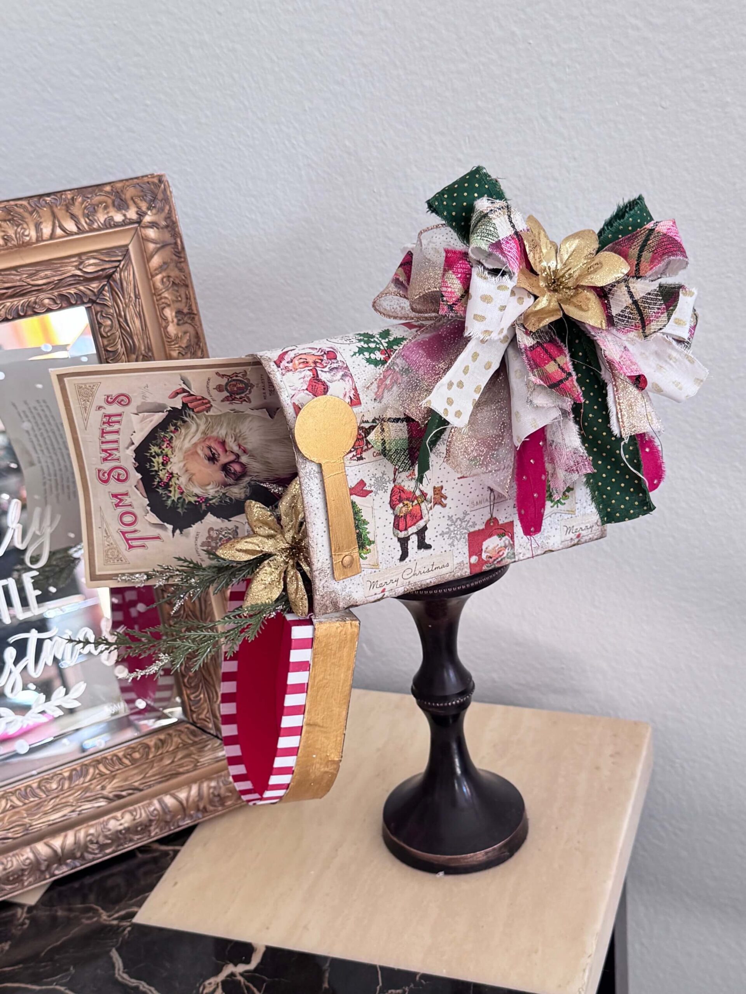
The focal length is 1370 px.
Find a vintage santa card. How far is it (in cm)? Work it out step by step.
Position in the image: (170, 456)
Edges: (84, 514), (274, 389)
Span in pixels = sqrt((274 - 84)**2 + (514 - 389)**2) = 227 px
Physical span ~ 15.3 cm
Depth = focal length * physical span / span in pixels = 1370 * 15.3 / 227 = 92.3 cm
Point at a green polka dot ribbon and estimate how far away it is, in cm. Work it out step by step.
Position in the image: (603, 440)
Edges: (571, 321), (629, 520)
Span in pixels = sqrt((629 - 571)**2 + (520 - 321)**2) = 207 px
Physical span ~ 13.4 cm
Depth = focal length * physical span / span in pixels = 1370 * 13.4 / 207 = 88.7 cm
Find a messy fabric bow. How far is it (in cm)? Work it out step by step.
Position in the image: (537, 349)
Edges: (415, 245), (663, 465)
Span in pixels = sqrt((663 - 415)**2 + (465 - 245)**2) = 332 px
Physical span ~ 20.6 cm
Depth = focal length * physical span / span in pixels = 1370 * 20.6 / 332 = 85.0 cm
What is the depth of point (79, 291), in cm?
97.5
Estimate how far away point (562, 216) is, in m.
1.075
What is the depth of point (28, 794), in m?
1.004
